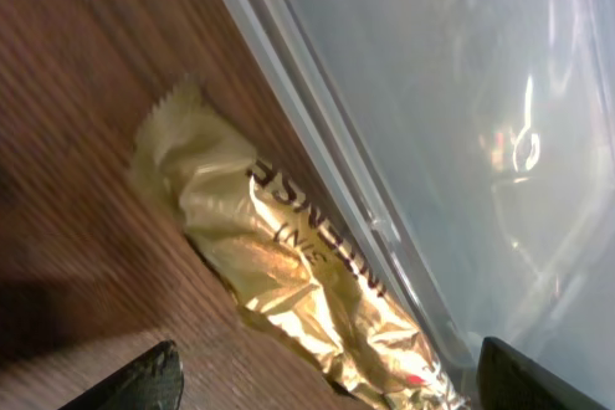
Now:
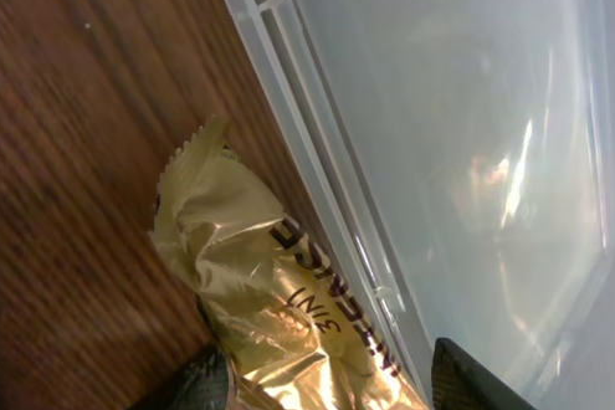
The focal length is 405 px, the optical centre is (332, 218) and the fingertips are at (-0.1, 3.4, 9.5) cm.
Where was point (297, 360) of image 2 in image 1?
[293, 290]
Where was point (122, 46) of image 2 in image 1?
[117, 10]
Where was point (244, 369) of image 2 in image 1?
[243, 298]
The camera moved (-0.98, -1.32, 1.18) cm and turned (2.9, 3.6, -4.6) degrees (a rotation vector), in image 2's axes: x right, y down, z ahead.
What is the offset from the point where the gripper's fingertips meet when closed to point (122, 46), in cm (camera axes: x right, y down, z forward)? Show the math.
Match in image 1: (117, 10)
Lens distortion: small
With the camera's turn undone = (117, 10) rotated by (-2.9, -3.6, 4.6) degrees = (106, 11)
Disparity in y = 11 - 46 = -35 px
Pixels from centre = 11 - 218 = -207 px
Depth = (focal length * move down - pixels from centre * move ahead) / disparity = (405 * (-1.32) - (-207) * 1.18) / (-35) = (-534.6 - (-244.26)) / (-35) = -290.34 / (-35) = 8.3 cm
Right of the camera = (x - centre x) * depth / focal length = (122 - 332) * 8.3 / 405 = -4.3 cm
Down from the camera = (y - centre y) * depth / focal length = (46 - 218) * 8.3 / 405 = -3.5 cm
From the fingertips = (right, down, depth) - fingertips = (-4.3, -3.5, 8.3) - (-0.1, 3.4, 9.5) = (-4.2, -6.9, -1.2) cm
Would the fingertips close on that exact spot? no
